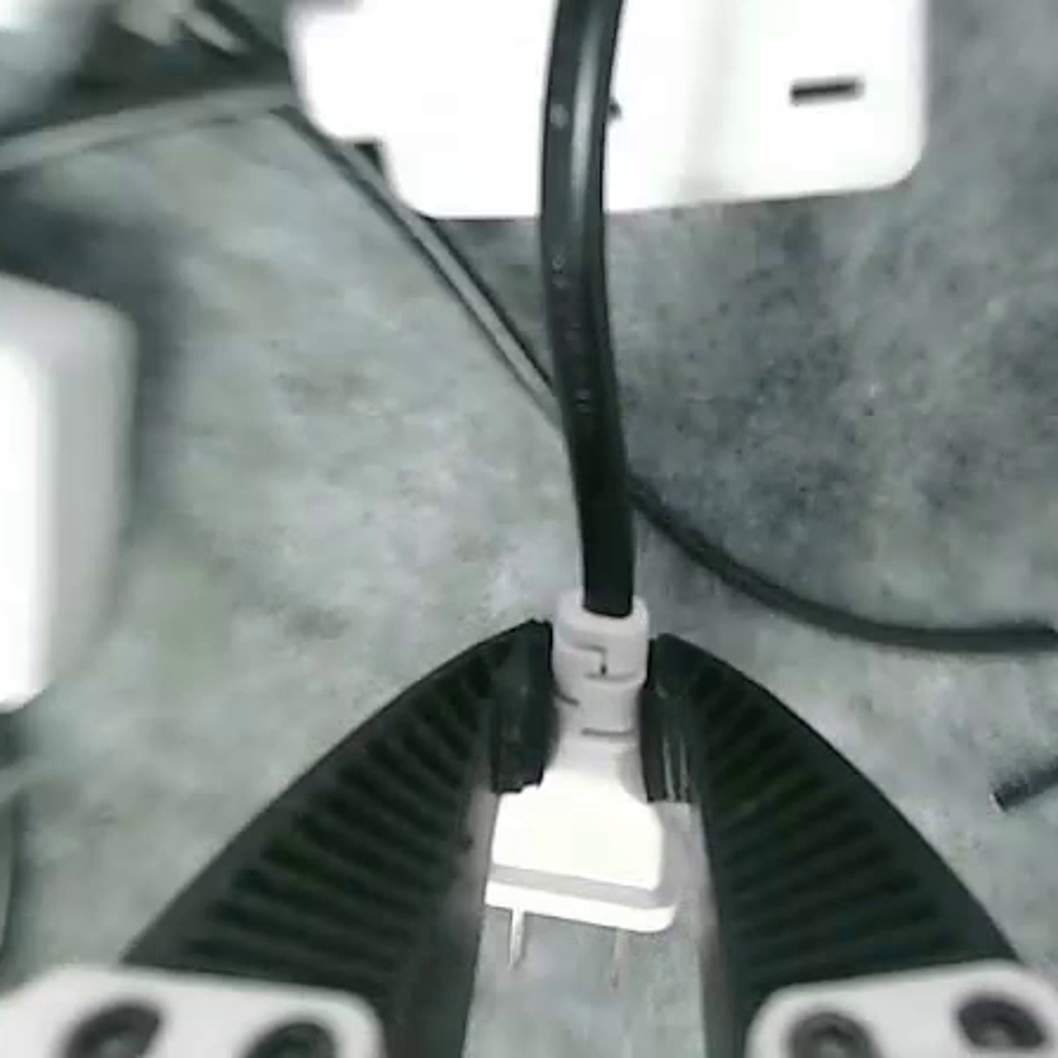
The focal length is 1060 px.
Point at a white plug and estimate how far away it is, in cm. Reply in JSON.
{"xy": [10, 367], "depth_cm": 10.8}
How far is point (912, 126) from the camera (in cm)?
9.8
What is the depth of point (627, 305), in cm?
12.6
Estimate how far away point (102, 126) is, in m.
0.118
